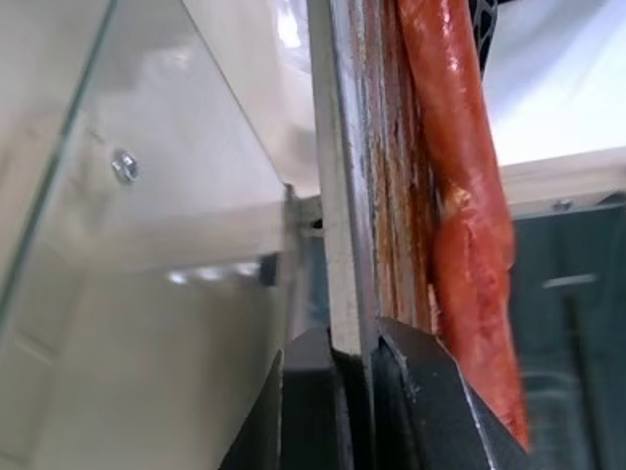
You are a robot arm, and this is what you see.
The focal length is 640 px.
**Question:** I need to know if pixel (x=371, y=424) is closer than 4 cm to the camera.
A) No
B) Yes
**Answer:** A)

**Question:** Depth reading at pixel (x=442, y=329)?
A) 8.2 cm
B) 13.2 cm
**Answer:** B)

**Question:** Find the depth of pixel (x=333, y=366).
A) 15.4 cm
B) 7.3 cm
C) 3.5 cm
D) 32.3 cm
**Answer:** B)

